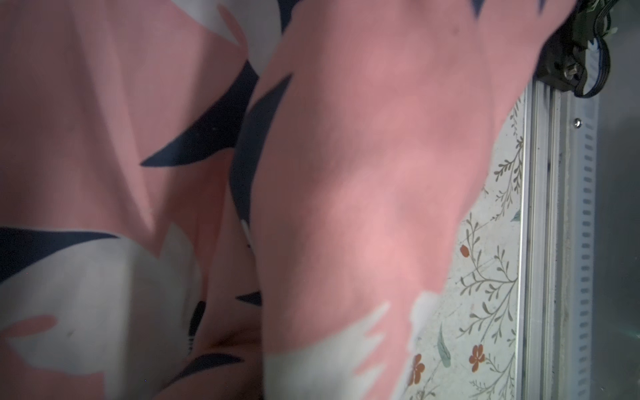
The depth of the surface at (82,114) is 8.2 cm.
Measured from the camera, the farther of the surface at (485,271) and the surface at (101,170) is the surface at (485,271).
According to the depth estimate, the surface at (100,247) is 9.3 cm from the camera.
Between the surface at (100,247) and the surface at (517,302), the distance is 29.0 cm.
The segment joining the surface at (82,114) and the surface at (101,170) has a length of 2.0 cm.
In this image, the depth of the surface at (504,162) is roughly 19.1 cm.
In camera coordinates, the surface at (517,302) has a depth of 19.6 cm.
